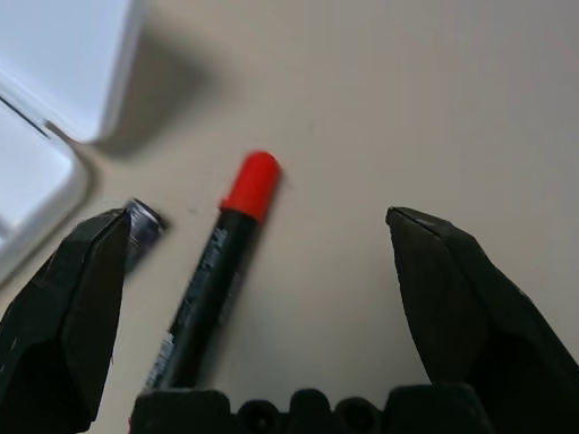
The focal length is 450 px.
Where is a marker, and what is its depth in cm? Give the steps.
Location: (204, 306)
Opposite edges: (198, 266), (234, 282)
Apparent span = sqrt((234 - 198)^2 + (282 - 266)^2) = 39 px
Real span: about 1.6 cm
Depth = focal length * real span / apparent span = 450 * 1.6 / 39 = 18.5 cm
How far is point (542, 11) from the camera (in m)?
0.24
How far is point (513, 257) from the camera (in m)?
0.19
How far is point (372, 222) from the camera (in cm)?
19.5
